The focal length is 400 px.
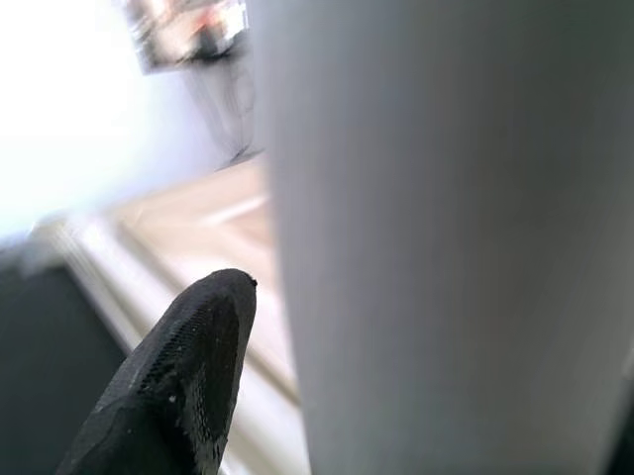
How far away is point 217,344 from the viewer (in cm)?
7.5

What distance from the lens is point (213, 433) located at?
0.069 m

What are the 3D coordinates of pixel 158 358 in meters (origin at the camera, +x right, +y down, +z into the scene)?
(-0.026, 0.020, 0.065)

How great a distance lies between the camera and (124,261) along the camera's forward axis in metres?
0.361

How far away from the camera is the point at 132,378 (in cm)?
6.3

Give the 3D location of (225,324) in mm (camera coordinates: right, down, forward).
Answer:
(-19, 17, 79)

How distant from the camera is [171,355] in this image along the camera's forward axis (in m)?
0.066

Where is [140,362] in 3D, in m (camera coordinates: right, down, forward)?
(-0.029, 0.021, 0.065)

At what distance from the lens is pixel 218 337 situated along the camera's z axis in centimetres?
7.5

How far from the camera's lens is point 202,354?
0.230 ft

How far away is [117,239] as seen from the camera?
39.5 cm

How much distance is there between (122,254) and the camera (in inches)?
14.59
